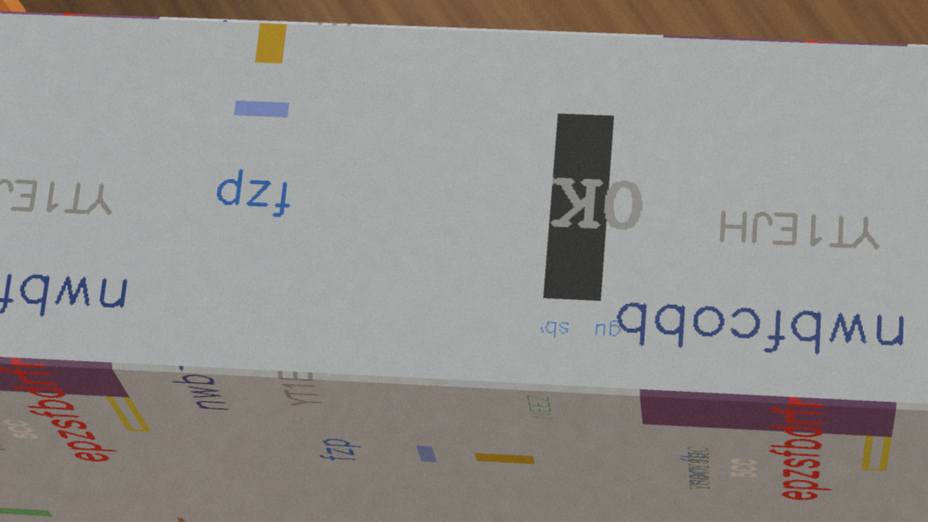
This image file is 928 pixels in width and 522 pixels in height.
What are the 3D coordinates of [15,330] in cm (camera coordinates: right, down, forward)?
(-6.7, 1.0, 42.7)

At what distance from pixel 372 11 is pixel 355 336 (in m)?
0.340

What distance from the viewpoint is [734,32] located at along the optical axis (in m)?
0.741

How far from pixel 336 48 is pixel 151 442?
0.234 ft

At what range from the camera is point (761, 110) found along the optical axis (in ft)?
1.408

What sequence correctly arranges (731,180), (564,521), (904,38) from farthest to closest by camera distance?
(904,38), (564,521), (731,180)

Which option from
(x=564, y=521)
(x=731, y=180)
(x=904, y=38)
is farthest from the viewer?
(x=904, y=38)

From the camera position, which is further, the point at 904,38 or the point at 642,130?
the point at 904,38

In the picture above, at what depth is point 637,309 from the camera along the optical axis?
41.9cm

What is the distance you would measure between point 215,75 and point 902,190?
0.106m

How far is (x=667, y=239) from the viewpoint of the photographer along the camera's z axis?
1.388 feet

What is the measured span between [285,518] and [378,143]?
0.290 ft

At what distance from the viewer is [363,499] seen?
0.478 m

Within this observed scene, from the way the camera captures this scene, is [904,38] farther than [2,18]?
Yes

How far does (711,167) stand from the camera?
42.7 centimetres

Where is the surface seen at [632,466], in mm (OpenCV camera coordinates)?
(26, 32, 448)

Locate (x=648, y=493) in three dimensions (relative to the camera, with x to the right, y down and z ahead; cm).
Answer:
(3.0, 3.8, 46.1)

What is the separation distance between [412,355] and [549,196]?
3.2cm

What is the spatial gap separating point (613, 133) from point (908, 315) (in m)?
0.052

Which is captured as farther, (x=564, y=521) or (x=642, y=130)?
(x=564, y=521)

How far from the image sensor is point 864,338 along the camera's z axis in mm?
415

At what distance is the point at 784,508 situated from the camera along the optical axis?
46.2cm

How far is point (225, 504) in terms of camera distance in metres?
0.488
